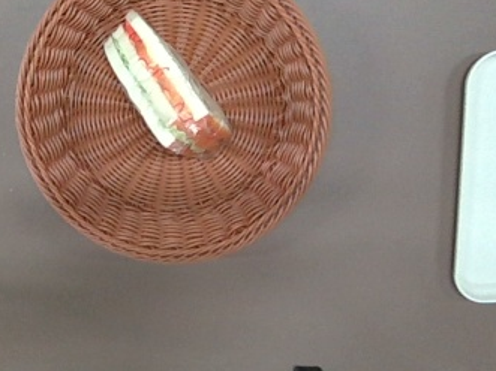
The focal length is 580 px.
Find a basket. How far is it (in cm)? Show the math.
Position in the image: (74, 180)
Endpoints: (17, 103), (330, 103)
Span in pixels = 330 - 17 = 313 px
Actual span ~ 28.9 cm
Distance from the camera = focal length * actual span / span in pixels = 580 * 28.9 / 313 = 53.6 cm
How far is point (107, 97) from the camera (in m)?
0.581
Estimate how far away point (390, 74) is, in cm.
57.9
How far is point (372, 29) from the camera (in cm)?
57.0
